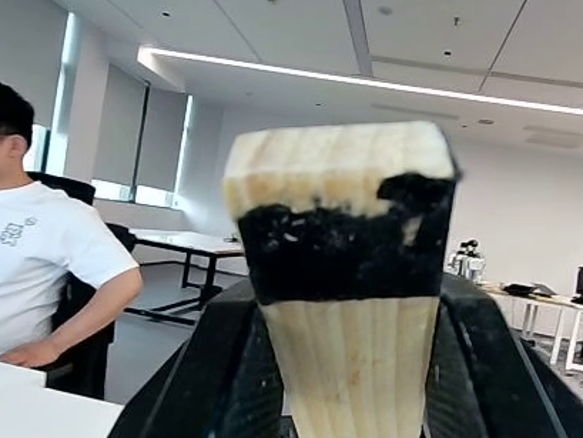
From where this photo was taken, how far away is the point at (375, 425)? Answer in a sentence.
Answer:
The camera is 8.9 cm from the point at (375, 425).
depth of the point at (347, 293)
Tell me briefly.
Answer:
Around 6.8 cm.
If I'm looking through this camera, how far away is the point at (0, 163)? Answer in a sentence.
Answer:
That's 115.1 cm.
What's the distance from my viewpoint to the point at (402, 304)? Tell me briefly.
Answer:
Looks like 6.8 cm.
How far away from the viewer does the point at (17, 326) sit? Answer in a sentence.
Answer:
It's about 120.0 cm away.
